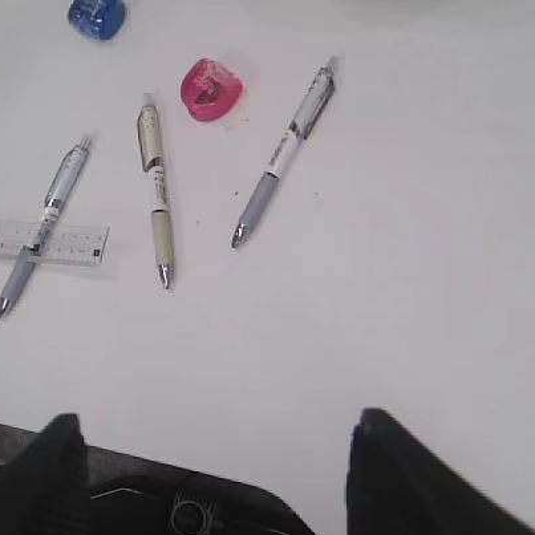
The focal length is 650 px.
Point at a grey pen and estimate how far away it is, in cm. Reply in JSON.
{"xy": [304, 120], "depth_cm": 43.9}
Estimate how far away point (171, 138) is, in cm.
47.2
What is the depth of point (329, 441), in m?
0.395
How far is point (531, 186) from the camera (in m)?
0.401
